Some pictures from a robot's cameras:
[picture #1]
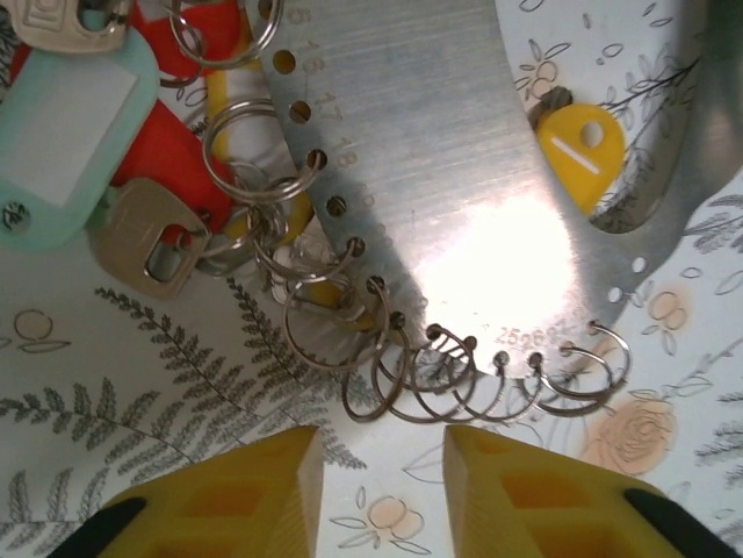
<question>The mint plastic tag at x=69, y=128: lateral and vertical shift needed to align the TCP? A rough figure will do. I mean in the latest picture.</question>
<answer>left by 0.06 meters; up by 0.06 meters</answer>
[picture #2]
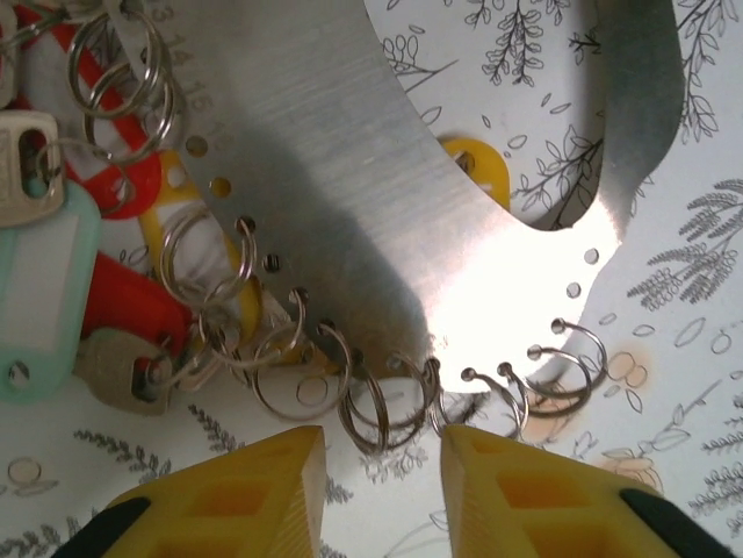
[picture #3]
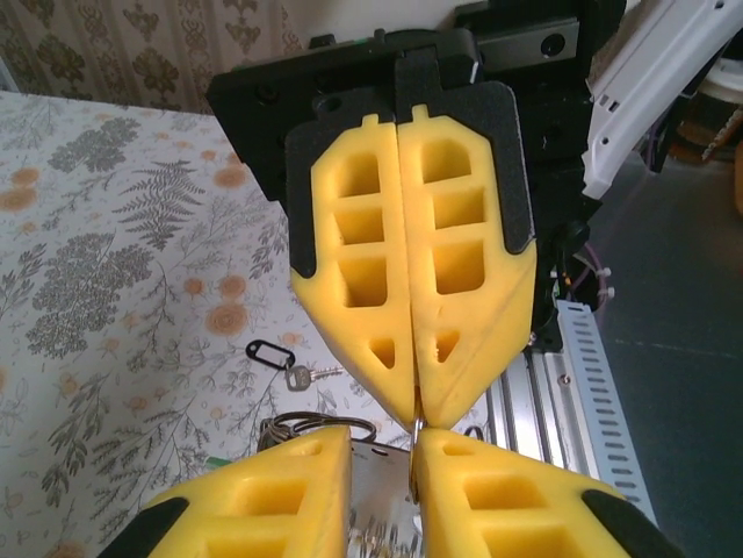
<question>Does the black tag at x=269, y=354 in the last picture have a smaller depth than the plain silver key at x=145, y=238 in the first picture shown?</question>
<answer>no</answer>
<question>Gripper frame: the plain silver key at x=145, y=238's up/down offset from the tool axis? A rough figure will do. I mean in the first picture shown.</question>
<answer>up by 0.04 meters</answer>
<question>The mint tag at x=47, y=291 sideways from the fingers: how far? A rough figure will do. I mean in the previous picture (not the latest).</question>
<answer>left by 0.08 meters</answer>
